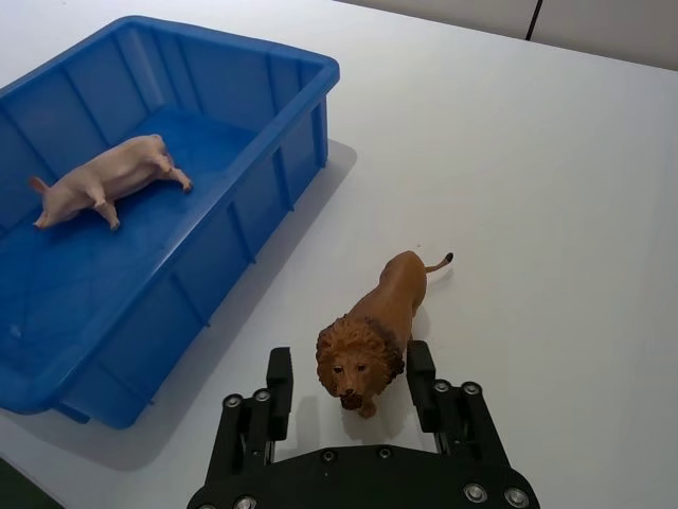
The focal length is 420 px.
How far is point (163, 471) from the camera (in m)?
0.187
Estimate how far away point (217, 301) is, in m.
0.233
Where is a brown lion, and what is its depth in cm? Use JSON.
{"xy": [377, 318], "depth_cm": 16.9}
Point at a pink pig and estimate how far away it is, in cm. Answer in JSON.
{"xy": [100, 183], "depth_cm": 26.1}
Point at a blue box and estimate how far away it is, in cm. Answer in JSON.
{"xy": [239, 48], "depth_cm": 27.5}
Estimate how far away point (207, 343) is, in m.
0.224
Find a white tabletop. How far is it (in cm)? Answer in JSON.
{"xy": [550, 158], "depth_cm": 30.5}
